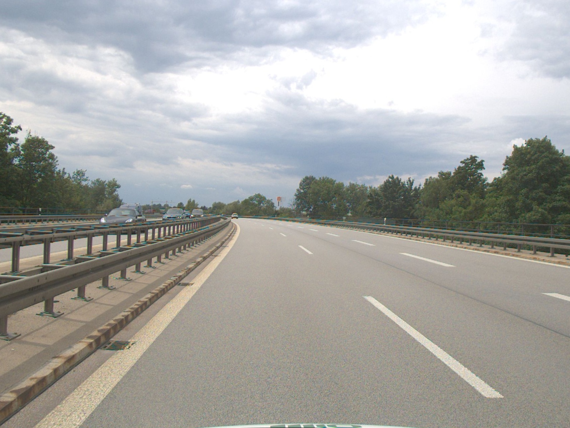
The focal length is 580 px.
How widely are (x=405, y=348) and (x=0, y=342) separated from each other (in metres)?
4.25

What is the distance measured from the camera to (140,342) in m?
6.71

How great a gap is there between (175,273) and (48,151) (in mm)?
64948

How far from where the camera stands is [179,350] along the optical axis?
6.29 metres

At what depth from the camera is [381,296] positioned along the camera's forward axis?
34.2 feet

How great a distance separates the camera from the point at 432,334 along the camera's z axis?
7208mm

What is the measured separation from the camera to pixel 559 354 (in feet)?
20.3

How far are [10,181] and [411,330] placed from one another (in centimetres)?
6137

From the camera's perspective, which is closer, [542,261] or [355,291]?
[355,291]

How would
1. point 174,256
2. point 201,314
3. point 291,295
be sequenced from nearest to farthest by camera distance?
point 201,314, point 291,295, point 174,256

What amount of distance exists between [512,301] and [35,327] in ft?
25.2

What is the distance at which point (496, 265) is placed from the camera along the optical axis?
55.5ft

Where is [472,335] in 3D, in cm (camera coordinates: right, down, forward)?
(233, 144, 713)

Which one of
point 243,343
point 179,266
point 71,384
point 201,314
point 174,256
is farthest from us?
point 174,256

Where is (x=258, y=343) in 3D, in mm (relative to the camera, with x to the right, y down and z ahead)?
(-304, 1431, 6691)

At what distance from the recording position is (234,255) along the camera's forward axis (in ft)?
69.0

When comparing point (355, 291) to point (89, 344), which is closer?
point (89, 344)

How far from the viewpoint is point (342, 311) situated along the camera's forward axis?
28.9 ft

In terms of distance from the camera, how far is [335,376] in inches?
212

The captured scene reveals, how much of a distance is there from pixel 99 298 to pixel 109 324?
1.76 m

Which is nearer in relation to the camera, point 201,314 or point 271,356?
point 271,356

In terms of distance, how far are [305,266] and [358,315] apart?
7804mm

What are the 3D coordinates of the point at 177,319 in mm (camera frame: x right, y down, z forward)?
(-1516, 1419, 8147)
